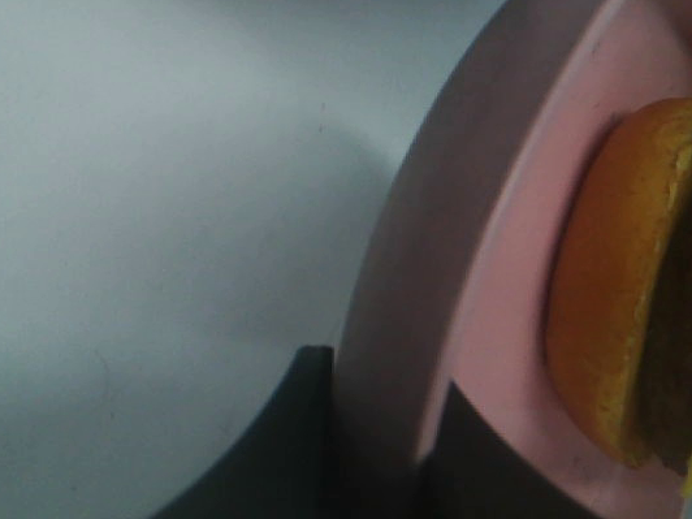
Of the point at (569, 293) and the point at (442, 491), which is a longer way from the camera? Answer in a sentence. -> It would be the point at (569, 293).
distance from camera to the point at (688, 370)? Answer in a sentence. -> I'd estimate 0.147 m.
Need to know the nearer one: the point at (325, 264) or the point at (219, 307). Tell me briefly. -> The point at (219, 307), I think.
How much distance separates the camera from the point at (184, 150)? Answer in a sentence. -> The camera is 0.242 m from the point at (184, 150).
Based on this photo, what's the distance between the point at (569, 293) and the point at (219, 307)? Answer in a sentence. -> I'd say 0.149 m.
